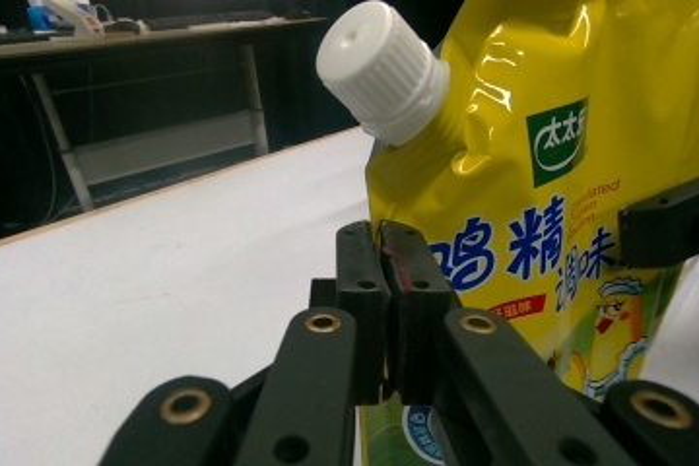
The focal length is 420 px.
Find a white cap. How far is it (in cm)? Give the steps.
Location: (381, 72)
Edges: (347, 106), (418, 37)
Size in the image = sqrt((418 - 347)^2 + (106 - 37)^2) = 99 px
Physical size ≈ 2.2 cm
Distance = focal length * physical size / size in the image = 420 * 2.2 / 99 = 9.3 cm
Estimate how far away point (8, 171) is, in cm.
149.7
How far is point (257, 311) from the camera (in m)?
0.300
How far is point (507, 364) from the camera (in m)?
0.061
